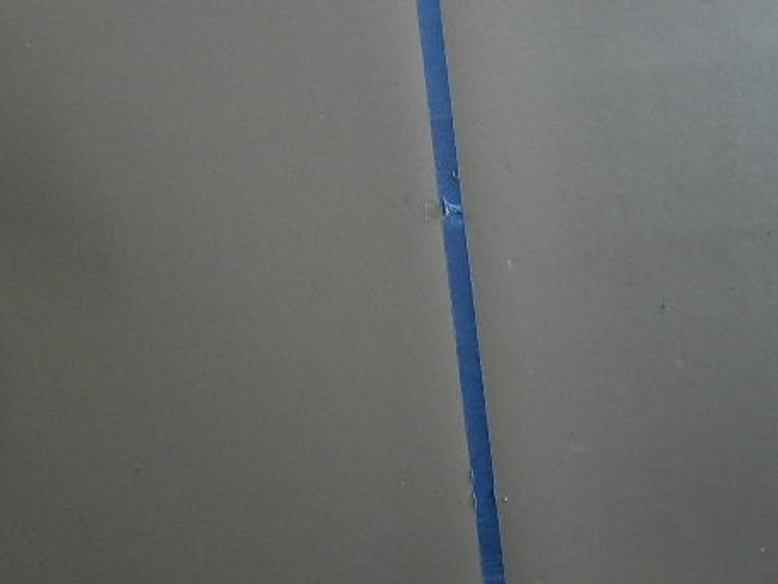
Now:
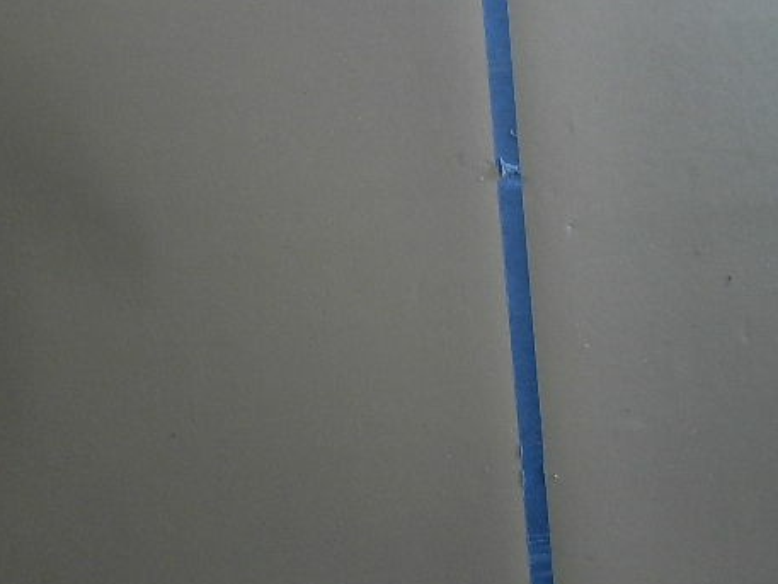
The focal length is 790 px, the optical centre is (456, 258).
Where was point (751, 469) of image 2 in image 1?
[692, 487]
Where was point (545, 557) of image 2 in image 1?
[499, 578]
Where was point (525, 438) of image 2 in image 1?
[475, 463]
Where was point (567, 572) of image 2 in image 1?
out of view
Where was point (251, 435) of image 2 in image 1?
[213, 467]
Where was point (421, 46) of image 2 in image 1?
[366, 97]
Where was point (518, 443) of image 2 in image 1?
[469, 468]
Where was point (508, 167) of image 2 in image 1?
[451, 207]
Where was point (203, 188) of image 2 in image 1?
[164, 234]
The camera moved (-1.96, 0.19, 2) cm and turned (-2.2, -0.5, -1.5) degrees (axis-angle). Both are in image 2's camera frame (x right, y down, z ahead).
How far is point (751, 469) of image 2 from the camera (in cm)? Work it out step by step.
In image 1: (692, 487)
Lens distortion: small
Without the rotation = (692, 487) rotated by (2.2, 0.5, 1.5) degrees = (691, 461)
Shift in x = 691 - 751 = -60 px
Pixels from centre = 691 - 456 = 235 px
Depth = (focal length × move right - pixels from centre × move ahead) / shift = (790 × (-1.96) - 235 × 2) / (-60) = (-1548.4 - 470) / (-60) = -2018.4 / (-60) = 33.6 cm
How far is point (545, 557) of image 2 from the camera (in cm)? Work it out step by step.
In image 1: (499, 578)
Lens distortion: small
Without the rotation = (499, 578) rotated by (2.2, 0.5, 1.5) degrees = (497, 544)
Shift in x = 497 - 545 = -48 px
Pixels from centre = 497 - 456 = 41 px
Depth = (focal length × move right - pixels from centre × move ahead) / shift = (790 × (-1.96) - 41 × 2) / (-48) = (-1548.4 - 82) / (-48) = -1630.4 / (-48) = 34.0 cm
